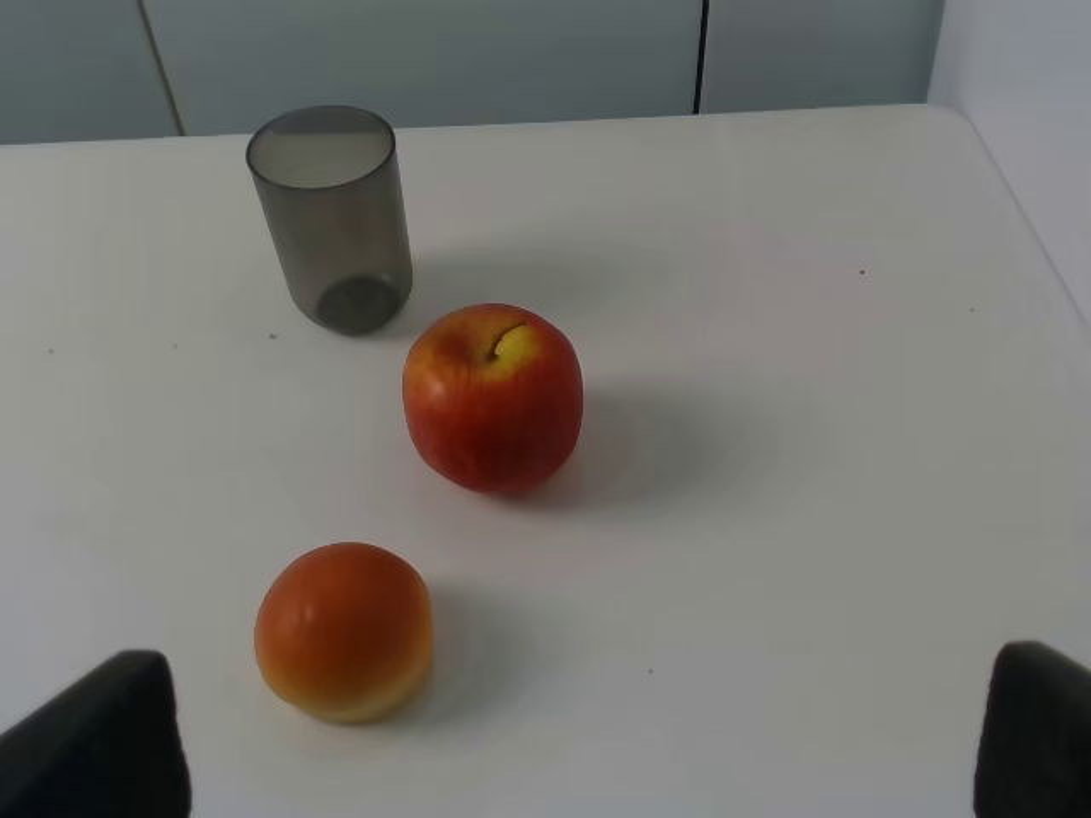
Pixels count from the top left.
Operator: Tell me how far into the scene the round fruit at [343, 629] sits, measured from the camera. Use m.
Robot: 0.362
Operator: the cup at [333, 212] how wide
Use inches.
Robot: 2.5
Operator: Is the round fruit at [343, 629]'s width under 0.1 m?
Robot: yes
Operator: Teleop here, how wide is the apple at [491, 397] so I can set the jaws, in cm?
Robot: 7.5
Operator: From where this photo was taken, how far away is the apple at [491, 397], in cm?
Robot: 41.0
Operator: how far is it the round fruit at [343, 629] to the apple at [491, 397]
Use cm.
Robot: 10.7
